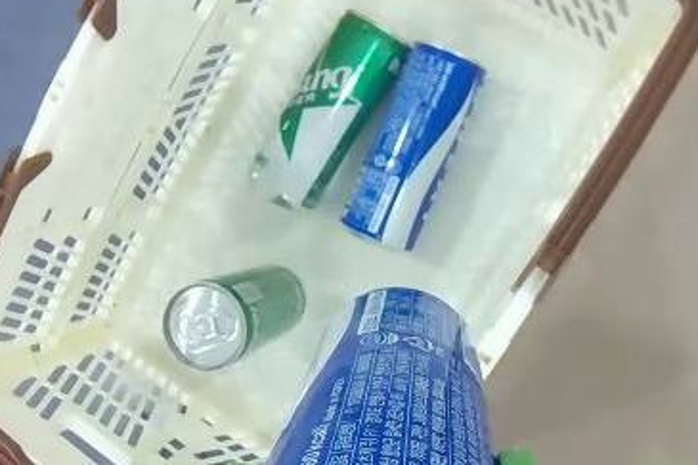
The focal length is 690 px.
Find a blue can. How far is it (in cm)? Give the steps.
Location: (415, 142)
Edge pixels: (373, 238), (450, 53)
Size in pixels = sqrt((450 - 373)^2 + (238 - 53)^2) = 200 px
Actual size: about 12.6 cm
Depth = focal length * actual size / size in pixels = 690 * 12.6 / 200 = 43.5 cm
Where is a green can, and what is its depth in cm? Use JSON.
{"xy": [331, 108], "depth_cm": 43.0}
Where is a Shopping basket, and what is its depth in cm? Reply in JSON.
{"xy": [616, 6], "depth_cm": 30.5}
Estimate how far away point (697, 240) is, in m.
0.432
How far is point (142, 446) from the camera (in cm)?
42.5
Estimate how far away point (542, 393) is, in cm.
47.1
